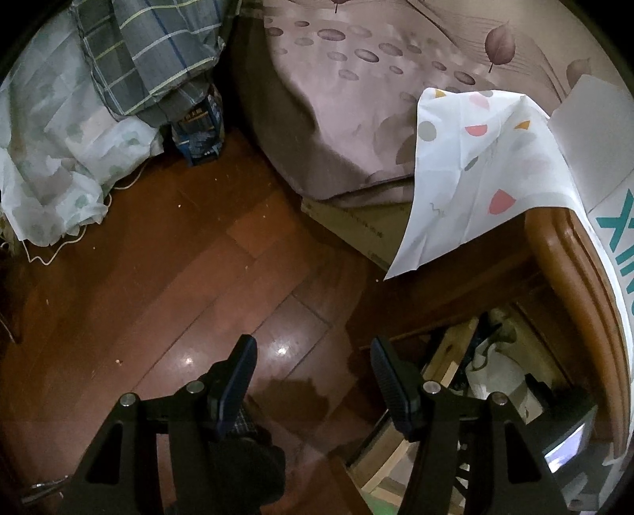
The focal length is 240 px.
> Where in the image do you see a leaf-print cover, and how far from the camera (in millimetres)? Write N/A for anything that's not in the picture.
<356, 87>, 339 mm
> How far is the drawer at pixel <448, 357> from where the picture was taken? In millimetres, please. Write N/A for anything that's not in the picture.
I'd say 201 mm.
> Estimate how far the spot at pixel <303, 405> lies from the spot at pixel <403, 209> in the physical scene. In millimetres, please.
About 431 mm.
